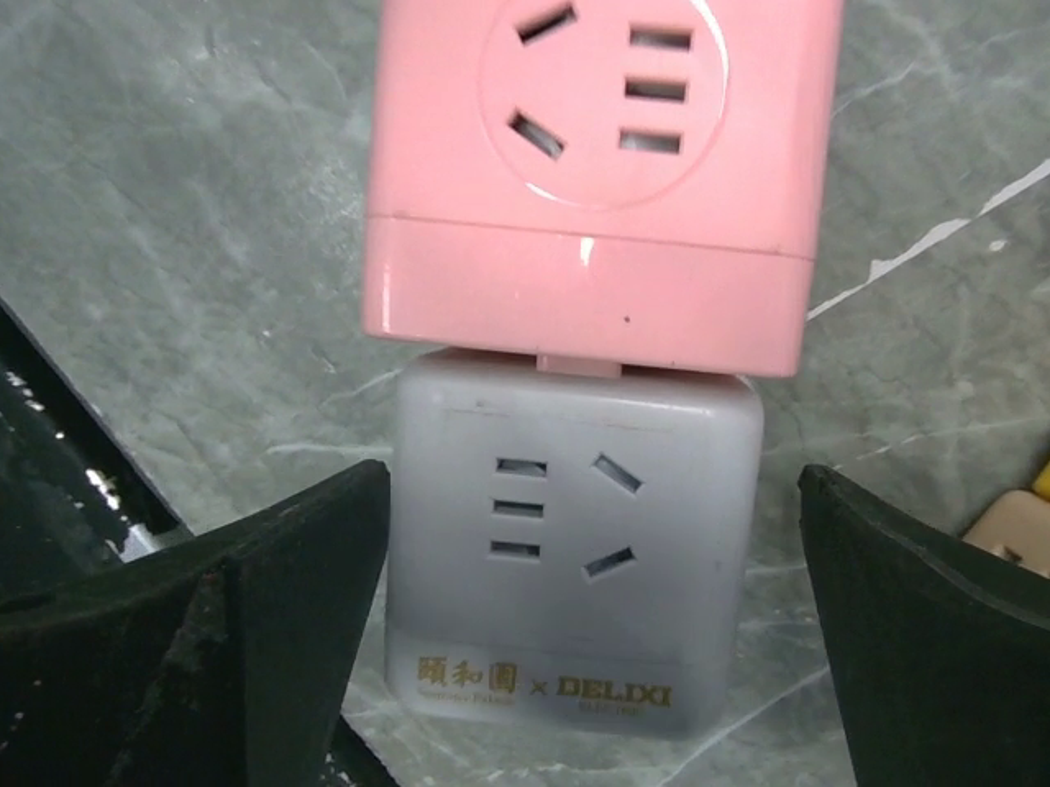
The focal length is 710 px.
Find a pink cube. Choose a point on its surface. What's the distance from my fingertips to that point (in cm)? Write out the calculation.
Where the fingertips would meet: at (592, 479), depth ≈ 14.9 cm
Pink cube: at (599, 146), depth ≈ 8.9 cm
Ahead = object depth - fingertip depth = 8.9 - 14.9 = -6.0 cm
Right of the fingertips ≈ 0.3 cm
Down from the fingertips ≈ -4.9 cm
Distance = √(ahead² + right² + down²) = √((-6.0)² + 0.3² + (-4.9)²) = 7.8 cm
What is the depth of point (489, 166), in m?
0.089
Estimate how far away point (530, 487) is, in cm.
10.4
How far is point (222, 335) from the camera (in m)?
0.161
